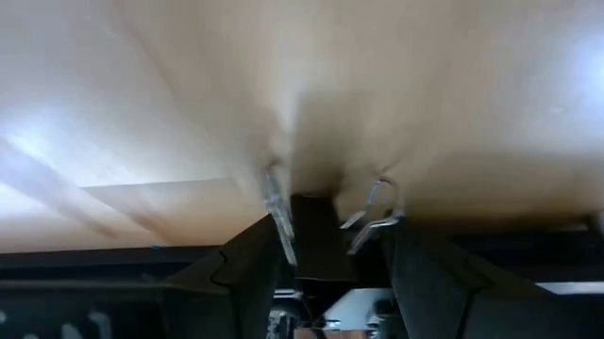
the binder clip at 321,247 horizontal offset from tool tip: 6 mm left
